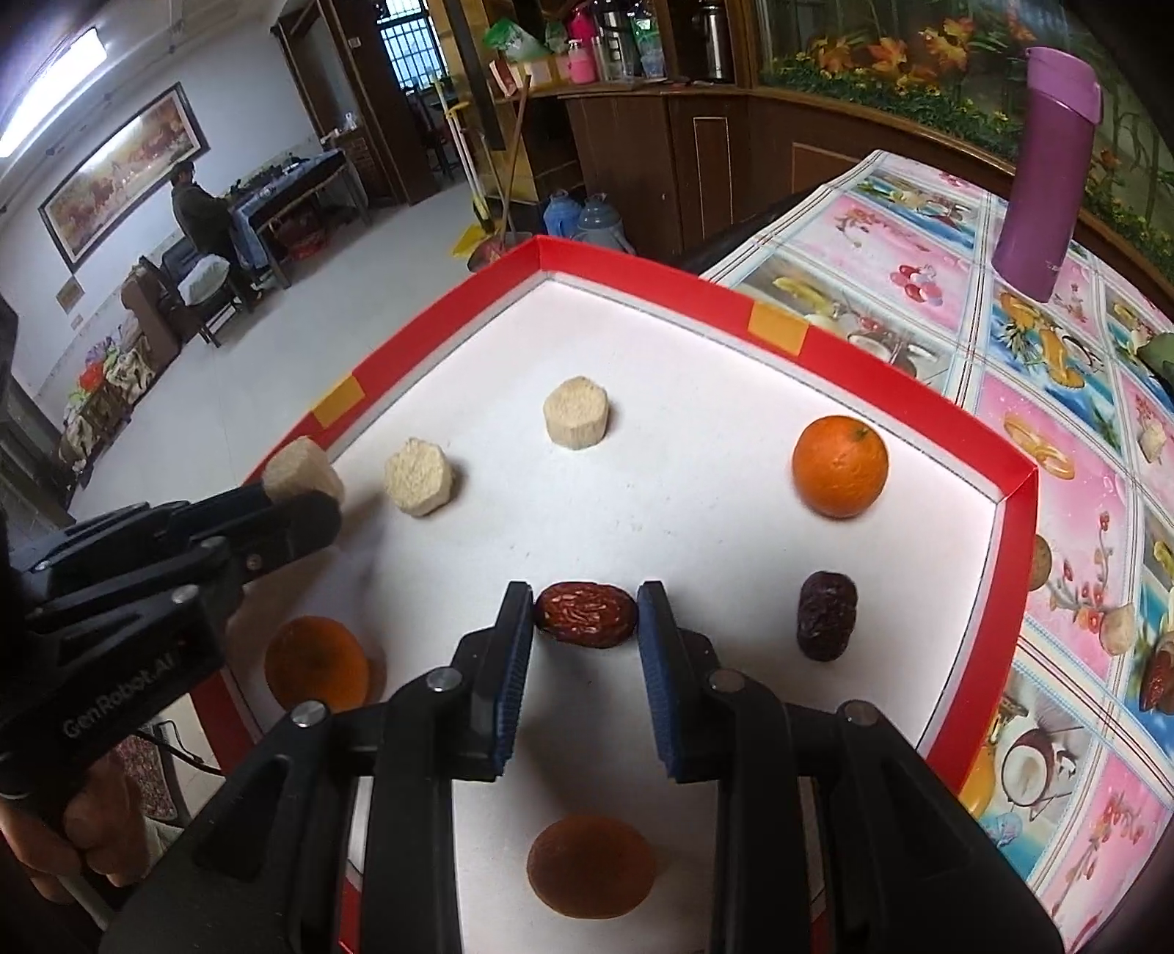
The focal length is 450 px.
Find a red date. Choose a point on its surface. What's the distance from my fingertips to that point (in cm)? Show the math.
Where the fingertips would meet: at (585, 608), depth ~ 12.9 cm
Red date: at (584, 613), depth ~ 11.6 cm
Forward = object depth - fingertip depth = 11.6 - 12.9 = -1.3 cm
Right of the fingertips ~ 0.0 cm
Down from the fingertips ~ -0.3 cm
Distance = sqrt(forward**2 + right**2 + down**2) = sqrt((-1.3)**2 + 0.0**2 + (-0.3)**2) = 1.3 cm
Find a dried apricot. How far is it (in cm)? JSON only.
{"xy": [591, 867], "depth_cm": 7.4}
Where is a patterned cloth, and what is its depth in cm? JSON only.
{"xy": [888, 243], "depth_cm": 23.6}
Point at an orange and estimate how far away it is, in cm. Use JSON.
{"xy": [841, 467], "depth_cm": 11.9}
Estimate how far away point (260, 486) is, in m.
0.134
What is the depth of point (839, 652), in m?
0.108
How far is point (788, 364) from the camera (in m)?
0.169
